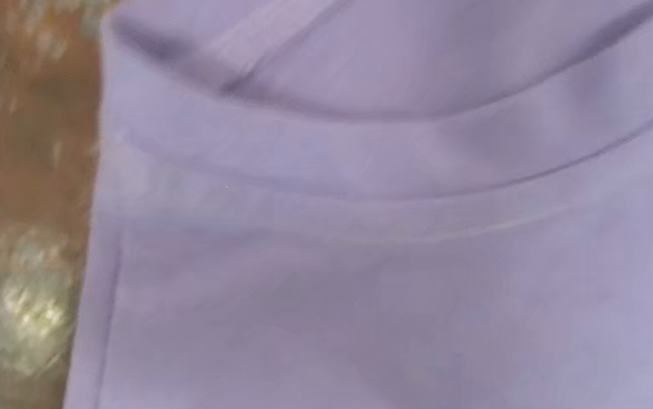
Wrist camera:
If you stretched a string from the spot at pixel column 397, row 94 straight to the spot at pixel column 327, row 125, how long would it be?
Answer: 1.3cm
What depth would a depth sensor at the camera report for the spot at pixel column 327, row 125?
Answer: 10.3cm
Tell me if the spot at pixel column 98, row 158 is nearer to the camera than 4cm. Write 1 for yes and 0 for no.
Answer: 0
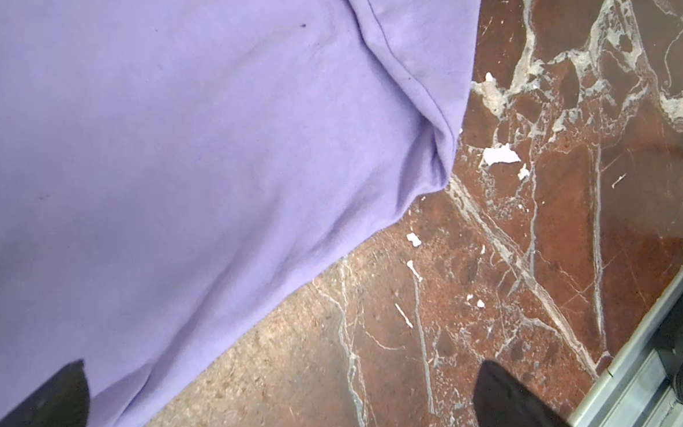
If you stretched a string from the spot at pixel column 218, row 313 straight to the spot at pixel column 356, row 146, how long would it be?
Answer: 9.5cm
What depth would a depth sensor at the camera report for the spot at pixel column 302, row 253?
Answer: 17.9cm
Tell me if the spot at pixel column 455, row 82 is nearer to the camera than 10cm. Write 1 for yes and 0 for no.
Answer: 0
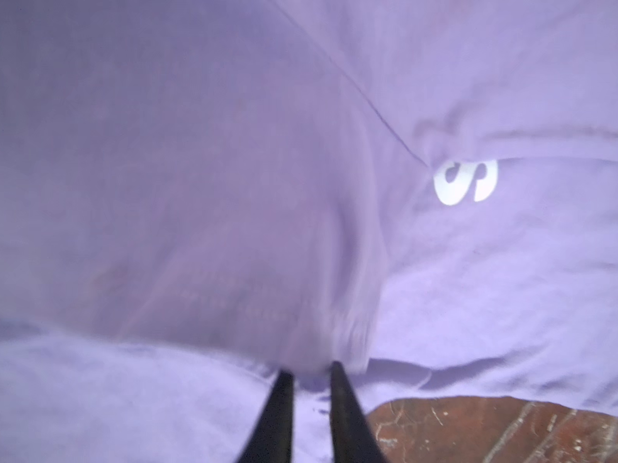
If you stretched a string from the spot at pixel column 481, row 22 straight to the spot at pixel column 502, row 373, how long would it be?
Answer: 19.1cm
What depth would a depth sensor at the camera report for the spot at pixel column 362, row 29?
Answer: 10.0cm
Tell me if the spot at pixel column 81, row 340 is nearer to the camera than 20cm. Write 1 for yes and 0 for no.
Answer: 1
